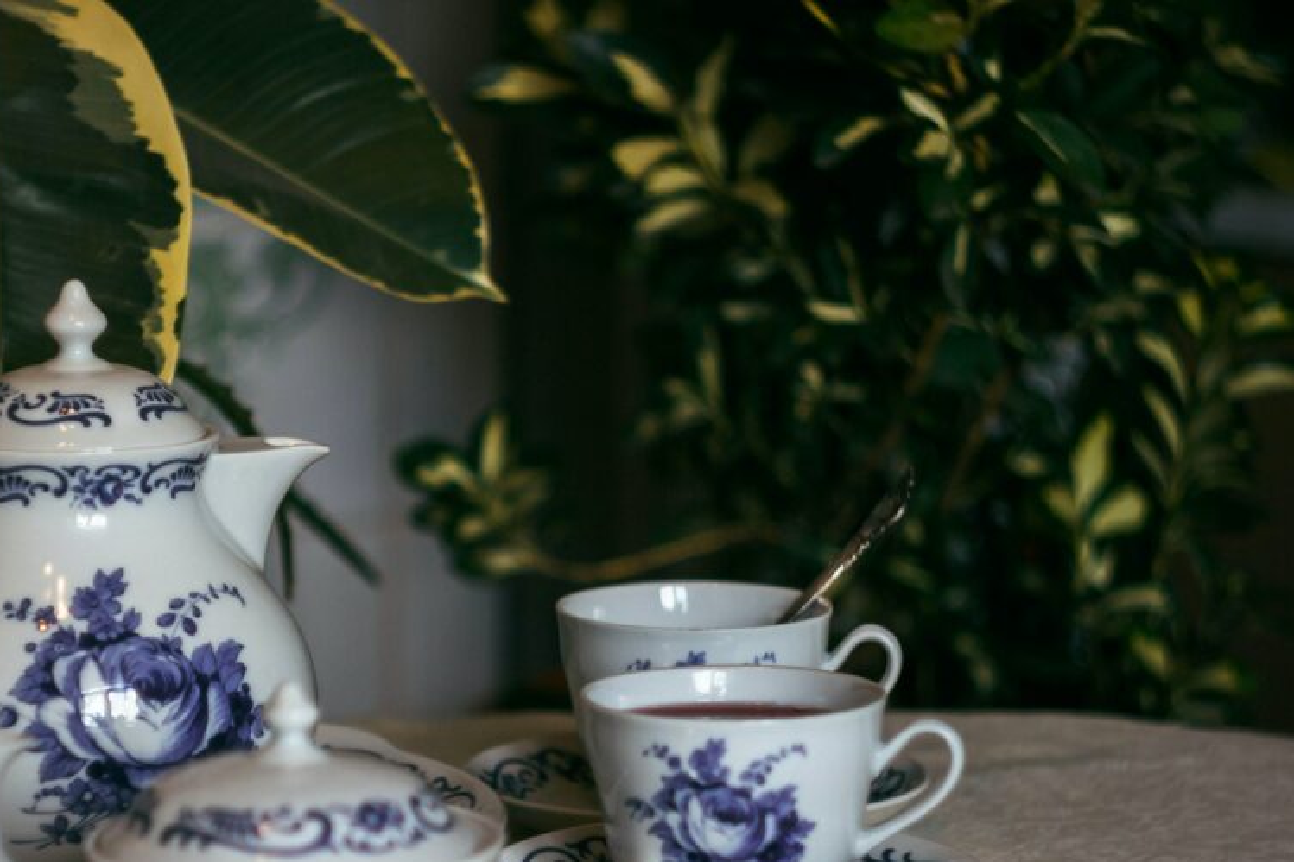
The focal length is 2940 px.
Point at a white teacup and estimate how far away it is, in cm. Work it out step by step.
Position in the image: (745, 785)
Endpoints: (596, 778), (954, 788)
Apparent size = √((954 - 596)² + (788 - 778)²) = 358 px
True size ≈ 10.2 cm
Distance from the camera = focal length · true size / apparent size = 2940 · 10.2 / 358 = 83.8 cm
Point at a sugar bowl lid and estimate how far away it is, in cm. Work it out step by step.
Position in the image: (285, 816)
Endpoints: (99, 830), (484, 819)
Apparent size = √((484 - 99)² + (830 - 819)²) = 385 px
True size ≈ 9.9 cm
Distance from the camera = focal length · true size / apparent size = 2940 · 9.9 / 385 = 75.6 cm
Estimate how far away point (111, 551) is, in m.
0.86
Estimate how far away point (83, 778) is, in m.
0.84
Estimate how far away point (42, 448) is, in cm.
86.1
